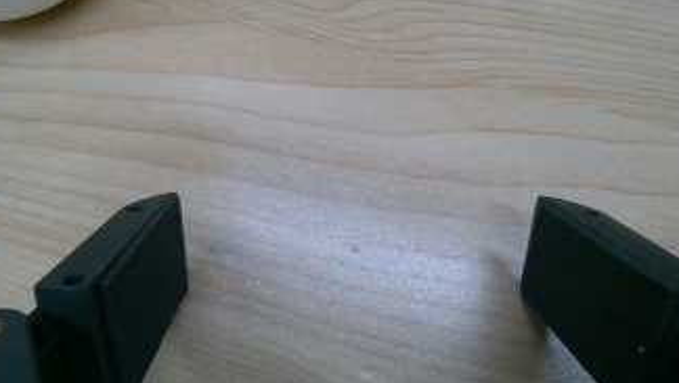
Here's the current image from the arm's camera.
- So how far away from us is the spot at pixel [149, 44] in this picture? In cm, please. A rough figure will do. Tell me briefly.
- Looking through the camera, the spot at pixel [149, 44] is about 14 centimeters away.
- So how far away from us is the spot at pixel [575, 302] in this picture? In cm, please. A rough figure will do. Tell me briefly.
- Looking through the camera, the spot at pixel [575, 302] is about 8 centimeters away.
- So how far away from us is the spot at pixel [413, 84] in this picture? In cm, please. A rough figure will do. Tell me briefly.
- Looking through the camera, the spot at pixel [413, 84] is about 14 centimeters away.
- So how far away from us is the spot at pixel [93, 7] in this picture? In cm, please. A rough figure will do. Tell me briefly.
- Looking through the camera, the spot at pixel [93, 7] is about 15 centimeters away.
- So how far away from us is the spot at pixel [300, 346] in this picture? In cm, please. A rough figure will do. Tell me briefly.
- Looking through the camera, the spot at pixel [300, 346] is about 10 centimeters away.
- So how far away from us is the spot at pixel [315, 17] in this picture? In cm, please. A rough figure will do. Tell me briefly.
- Looking through the camera, the spot at pixel [315, 17] is about 15 centimeters away.
